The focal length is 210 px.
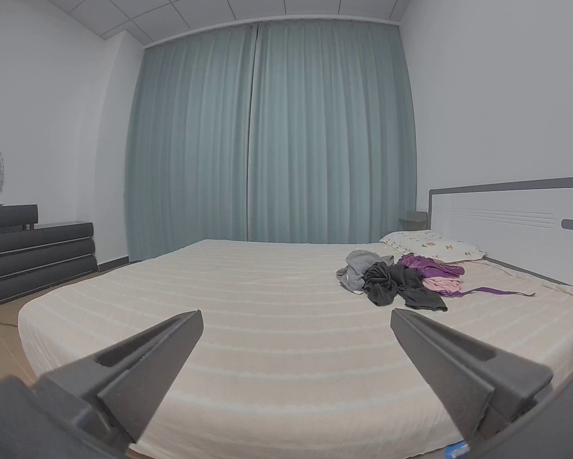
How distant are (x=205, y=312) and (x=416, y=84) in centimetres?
245.8

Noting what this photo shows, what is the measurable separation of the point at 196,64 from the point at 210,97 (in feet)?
1.818

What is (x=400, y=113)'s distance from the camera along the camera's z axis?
1720 millimetres

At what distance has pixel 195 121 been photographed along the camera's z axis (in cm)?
194.5

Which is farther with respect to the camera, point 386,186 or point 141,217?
point 141,217

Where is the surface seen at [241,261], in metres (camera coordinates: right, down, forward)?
(-0.250, 0.178, 1.138)

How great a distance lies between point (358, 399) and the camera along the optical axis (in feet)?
0.938

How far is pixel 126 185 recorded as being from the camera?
215.4cm

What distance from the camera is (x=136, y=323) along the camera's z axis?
47.7cm

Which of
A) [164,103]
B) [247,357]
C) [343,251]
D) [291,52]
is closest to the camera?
[247,357]

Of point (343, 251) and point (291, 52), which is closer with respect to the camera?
point (343, 251)

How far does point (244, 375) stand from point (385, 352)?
30.7 centimetres

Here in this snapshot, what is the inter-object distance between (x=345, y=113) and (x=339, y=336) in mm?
1973

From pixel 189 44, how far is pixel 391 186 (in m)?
2.948

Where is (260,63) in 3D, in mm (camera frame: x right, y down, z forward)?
(-297, -1759, 1793)

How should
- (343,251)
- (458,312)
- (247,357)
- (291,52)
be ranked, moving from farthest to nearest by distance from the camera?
(291,52) → (343,251) → (458,312) → (247,357)

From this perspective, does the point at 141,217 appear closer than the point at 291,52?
No

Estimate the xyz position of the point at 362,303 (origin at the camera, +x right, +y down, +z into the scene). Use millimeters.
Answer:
(249, 247, 637)

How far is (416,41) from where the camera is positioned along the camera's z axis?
1318 millimetres

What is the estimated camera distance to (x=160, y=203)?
2.115 metres

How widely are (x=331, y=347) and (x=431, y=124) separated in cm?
193.5

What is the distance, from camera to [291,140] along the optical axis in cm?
187.6

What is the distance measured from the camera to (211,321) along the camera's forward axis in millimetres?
537
